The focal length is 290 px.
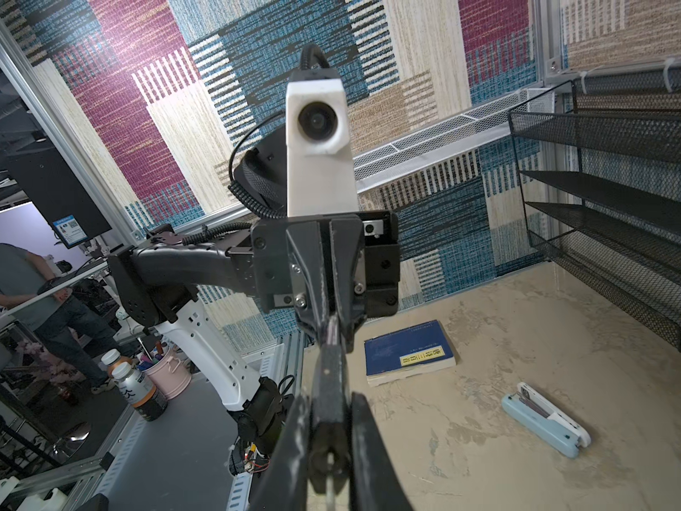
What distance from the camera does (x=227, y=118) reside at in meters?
0.63

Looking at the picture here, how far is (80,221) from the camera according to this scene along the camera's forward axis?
2.492ft

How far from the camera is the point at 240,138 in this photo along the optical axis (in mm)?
648

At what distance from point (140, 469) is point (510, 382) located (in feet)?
2.66

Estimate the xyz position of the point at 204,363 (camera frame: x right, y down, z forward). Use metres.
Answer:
(-0.227, 0.167, 0.469)

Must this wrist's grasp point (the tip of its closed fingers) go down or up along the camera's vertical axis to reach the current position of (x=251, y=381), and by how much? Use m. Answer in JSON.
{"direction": "down", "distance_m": 0.166}

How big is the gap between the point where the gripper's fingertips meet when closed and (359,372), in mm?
608

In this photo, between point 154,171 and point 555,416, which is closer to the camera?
point 555,416

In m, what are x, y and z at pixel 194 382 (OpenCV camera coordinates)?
(-0.434, 0.352, 0.839)

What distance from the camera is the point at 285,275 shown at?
20.1 centimetres

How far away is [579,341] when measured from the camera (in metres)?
0.55

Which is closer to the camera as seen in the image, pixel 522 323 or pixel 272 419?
pixel 272 419

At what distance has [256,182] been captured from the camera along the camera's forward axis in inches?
10.24

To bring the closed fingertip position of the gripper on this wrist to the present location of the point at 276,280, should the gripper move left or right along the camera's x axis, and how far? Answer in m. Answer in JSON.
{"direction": "left", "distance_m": 0.041}

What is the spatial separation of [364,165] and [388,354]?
1.313ft

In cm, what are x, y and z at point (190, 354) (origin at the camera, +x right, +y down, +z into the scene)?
(-24.7, 15.1, 46.3)

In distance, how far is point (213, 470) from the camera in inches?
22.89

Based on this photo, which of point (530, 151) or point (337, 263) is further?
point (530, 151)

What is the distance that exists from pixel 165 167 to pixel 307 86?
25.99 inches

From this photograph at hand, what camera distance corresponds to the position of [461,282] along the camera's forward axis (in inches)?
32.84

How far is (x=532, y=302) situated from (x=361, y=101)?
22.20 inches

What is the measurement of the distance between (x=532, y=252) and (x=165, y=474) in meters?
1.03

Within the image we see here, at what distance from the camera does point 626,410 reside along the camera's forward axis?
1.433 feet

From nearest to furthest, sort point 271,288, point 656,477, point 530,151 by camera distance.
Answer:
point 271,288 → point 656,477 → point 530,151

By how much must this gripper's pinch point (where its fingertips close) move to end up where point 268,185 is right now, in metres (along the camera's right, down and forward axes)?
(-0.061, -0.109, 0.163)

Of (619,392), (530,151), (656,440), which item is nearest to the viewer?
(656,440)

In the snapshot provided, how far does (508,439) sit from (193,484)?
592 mm
